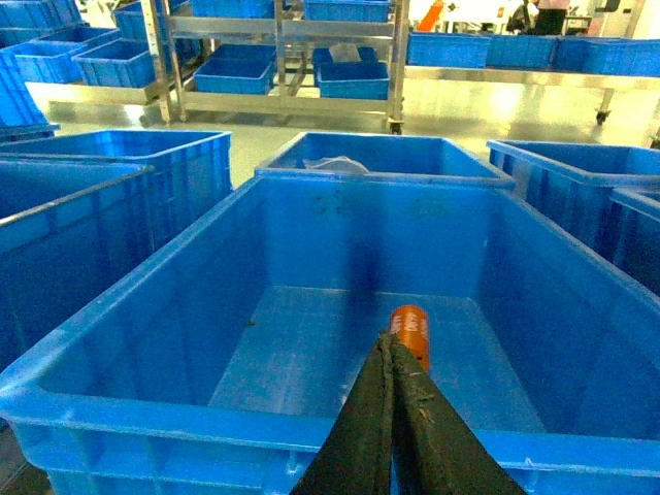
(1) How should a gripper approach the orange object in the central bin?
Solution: It should descend through the open top of the bin, keep clear of the side walls, and close gently around the object.
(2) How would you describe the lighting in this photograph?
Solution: The scene is well lit overall, with a brighter background and a somewhat shaded interior in the central bin.
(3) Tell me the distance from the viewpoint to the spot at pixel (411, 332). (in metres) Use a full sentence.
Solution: In camera coordinates, the spot at pixel (411, 332) has a depth of 0.424 m.
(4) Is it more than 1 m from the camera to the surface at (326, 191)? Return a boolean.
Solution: False
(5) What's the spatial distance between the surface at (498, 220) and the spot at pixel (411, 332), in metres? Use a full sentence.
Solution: The direct distance between the surface at (498, 220) and the spot at pixel (411, 332) works out to 0.185 m.
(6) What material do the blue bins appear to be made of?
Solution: Apparently rigid plastic
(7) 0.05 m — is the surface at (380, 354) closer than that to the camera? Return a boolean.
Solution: False
